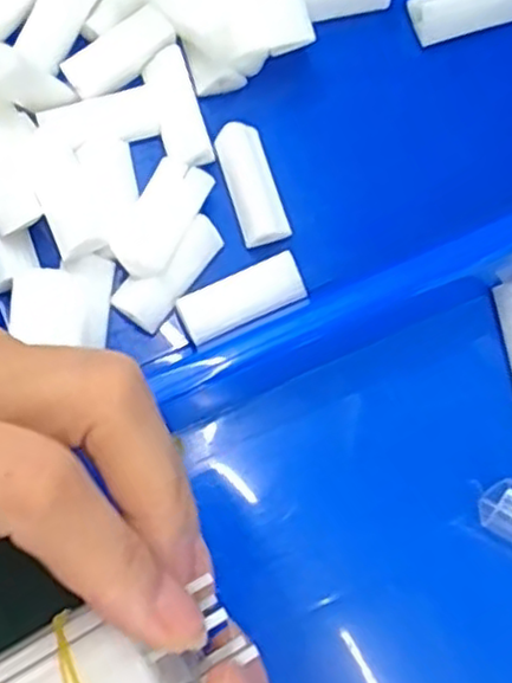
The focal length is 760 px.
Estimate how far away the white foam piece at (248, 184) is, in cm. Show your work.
Edge pixels: (230, 122), (270, 244)
Actual size ≈ 5.0 cm
Size in the image = √((270 − 230)² + (244 − 122)²) = 128 px
Depth = focal length × actual size ÷ size in the image = 760 × 5.0 ÷ 128 = 29.7 cm
